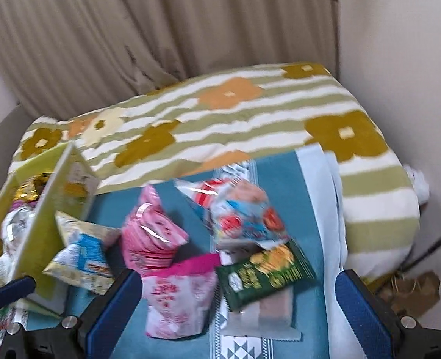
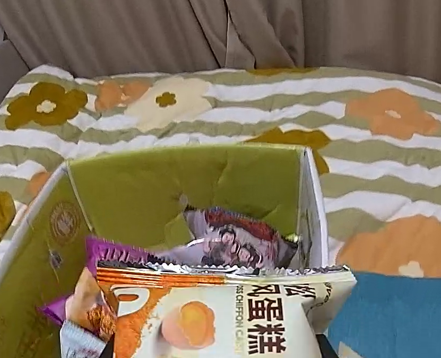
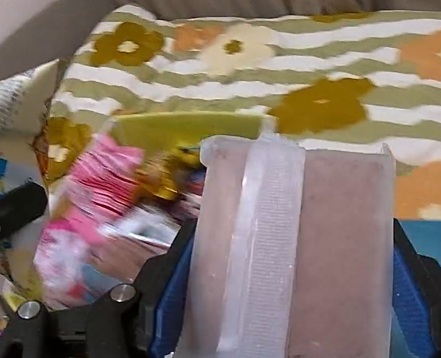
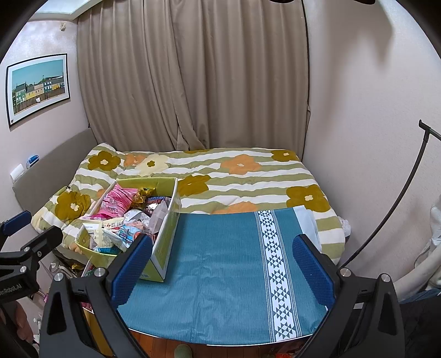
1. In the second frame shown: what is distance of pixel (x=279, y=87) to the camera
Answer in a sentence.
The camera is separated from pixel (x=279, y=87) by 99.5 cm.
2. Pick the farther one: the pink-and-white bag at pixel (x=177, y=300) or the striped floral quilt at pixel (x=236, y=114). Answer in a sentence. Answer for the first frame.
Of the pink-and-white bag at pixel (x=177, y=300) and the striped floral quilt at pixel (x=236, y=114), the more remote from the camera is the striped floral quilt.
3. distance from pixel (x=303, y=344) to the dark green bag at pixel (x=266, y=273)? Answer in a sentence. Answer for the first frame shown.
A straight line from pixel (x=303, y=344) to the dark green bag at pixel (x=266, y=273) would be 9.0 cm long.
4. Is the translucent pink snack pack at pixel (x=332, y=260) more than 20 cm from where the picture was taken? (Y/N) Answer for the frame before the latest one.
N.
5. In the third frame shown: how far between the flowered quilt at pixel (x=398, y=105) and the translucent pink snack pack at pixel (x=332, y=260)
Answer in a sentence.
The estimated distance from the translucent pink snack pack at pixel (x=332, y=260) to the flowered quilt at pixel (x=398, y=105) is 72.1 cm.
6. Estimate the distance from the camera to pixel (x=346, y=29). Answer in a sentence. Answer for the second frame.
The distance from the camera to pixel (x=346, y=29) is 105.2 cm.
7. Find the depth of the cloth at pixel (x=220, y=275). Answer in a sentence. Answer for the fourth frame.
The photo places the cloth at pixel (x=220, y=275) at a depth of 38.4 cm.
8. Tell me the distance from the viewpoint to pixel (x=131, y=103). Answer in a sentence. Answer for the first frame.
The distance between the camera and pixel (x=131, y=103) comes out to 117.0 cm.
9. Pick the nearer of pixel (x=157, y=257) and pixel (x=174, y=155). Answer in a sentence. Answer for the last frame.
Between pixel (x=157, y=257) and pixel (x=174, y=155), the lens is nearest to pixel (x=157, y=257).
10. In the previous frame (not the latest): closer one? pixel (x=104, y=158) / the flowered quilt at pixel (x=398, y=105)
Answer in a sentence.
Comparing how far pixel (x=104, y=158) and the flowered quilt at pixel (x=398, y=105) are from the camera, the nearer is pixel (x=104, y=158).
